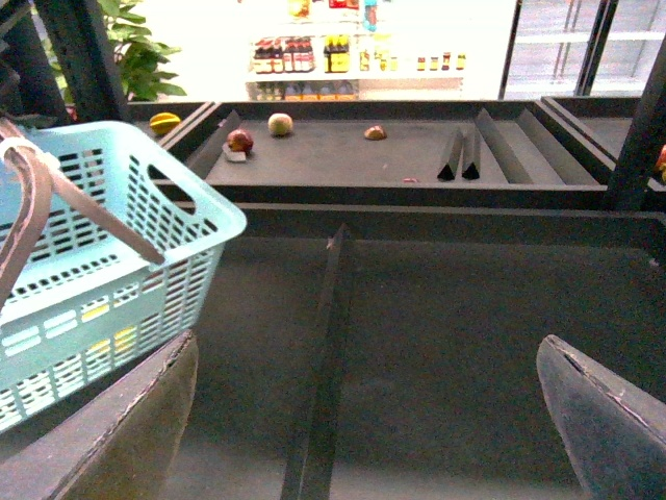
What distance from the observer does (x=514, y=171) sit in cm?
105.1

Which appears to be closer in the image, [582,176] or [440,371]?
[440,371]

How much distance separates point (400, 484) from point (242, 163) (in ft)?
3.211

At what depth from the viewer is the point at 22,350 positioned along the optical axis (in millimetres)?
348

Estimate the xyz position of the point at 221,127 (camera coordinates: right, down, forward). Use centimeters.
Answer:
(-37.7, -42.9, 139.0)

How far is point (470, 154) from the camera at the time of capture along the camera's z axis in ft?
3.837

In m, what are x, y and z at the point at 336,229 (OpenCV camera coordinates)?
(0.007, -0.053, 0.867)

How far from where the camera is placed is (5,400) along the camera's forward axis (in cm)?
37.5

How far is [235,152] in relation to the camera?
4.135 feet

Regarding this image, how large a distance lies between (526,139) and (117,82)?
3.756ft

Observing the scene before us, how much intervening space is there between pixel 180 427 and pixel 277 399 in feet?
1.584

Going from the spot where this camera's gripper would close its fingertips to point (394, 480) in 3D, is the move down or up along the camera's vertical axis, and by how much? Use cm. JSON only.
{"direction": "down", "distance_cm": 23.0}

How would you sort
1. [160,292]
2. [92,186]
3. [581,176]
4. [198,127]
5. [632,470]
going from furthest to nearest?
[198,127] > [581,176] > [92,186] > [160,292] > [632,470]

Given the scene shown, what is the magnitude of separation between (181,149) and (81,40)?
1.503 feet

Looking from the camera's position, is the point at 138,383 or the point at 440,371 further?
the point at 440,371

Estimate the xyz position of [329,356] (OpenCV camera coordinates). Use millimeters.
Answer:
(-6, 144, 590)

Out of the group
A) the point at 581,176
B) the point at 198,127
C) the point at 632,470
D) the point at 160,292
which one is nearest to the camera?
the point at 632,470

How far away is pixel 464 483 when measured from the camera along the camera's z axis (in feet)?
1.504

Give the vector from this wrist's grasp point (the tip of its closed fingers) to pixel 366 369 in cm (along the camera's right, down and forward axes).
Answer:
(4.0, 14.0, 49.0)

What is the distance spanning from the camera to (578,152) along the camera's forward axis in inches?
42.52

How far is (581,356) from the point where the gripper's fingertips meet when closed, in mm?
47

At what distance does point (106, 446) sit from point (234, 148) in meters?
1.280

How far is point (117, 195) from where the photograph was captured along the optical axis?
24.08 inches

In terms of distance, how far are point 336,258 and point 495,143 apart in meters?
0.741

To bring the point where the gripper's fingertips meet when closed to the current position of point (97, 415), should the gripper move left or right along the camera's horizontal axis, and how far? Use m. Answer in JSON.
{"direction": "left", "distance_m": 0.048}

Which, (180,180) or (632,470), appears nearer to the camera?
(632,470)

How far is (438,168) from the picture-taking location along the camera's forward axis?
1141 mm
